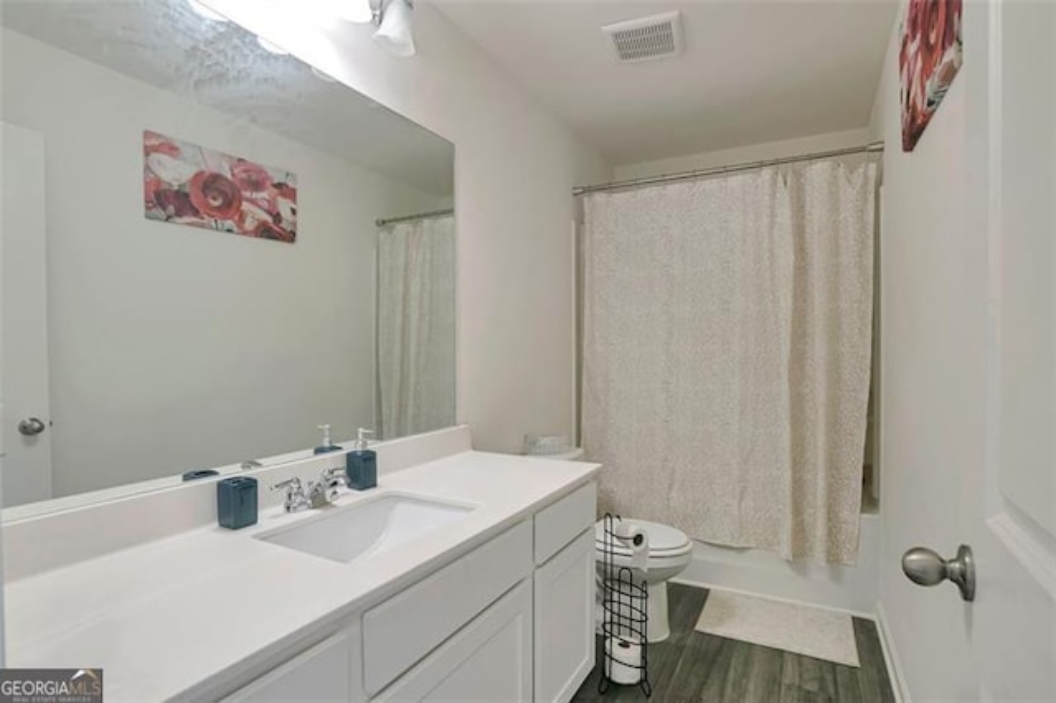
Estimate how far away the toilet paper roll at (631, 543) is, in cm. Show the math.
Edges: (616, 519), (645, 573)
Actual size ≈ 23.8 cm
Size in the image = √((645 − 616)² + (573 − 519)²) = 61 px
Focal length ≈ 530 px
Distance from the camera = focal length × actual size ÷ size in the image = 530 × 23.8 ÷ 61 = 206.8 cm
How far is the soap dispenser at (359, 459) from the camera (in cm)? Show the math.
Edges: (361, 427), (361, 490)
Actual size ≈ 17.5 cm
Size in the image = 490 − 427 = 63 px
Distance from the camera = focal length × actual size ÷ size in the image = 530 × 17.5 ÷ 63 = 147.2 cm
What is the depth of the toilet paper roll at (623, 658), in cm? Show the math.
Edges: (623, 638), (623, 685)
Actual size ≈ 16.3 cm
Size in the image = 685 − 638 = 47 px
Distance from the camera = focal length × actual size ÷ size in the image = 530 × 16.3 ÷ 47 = 183.8 cm
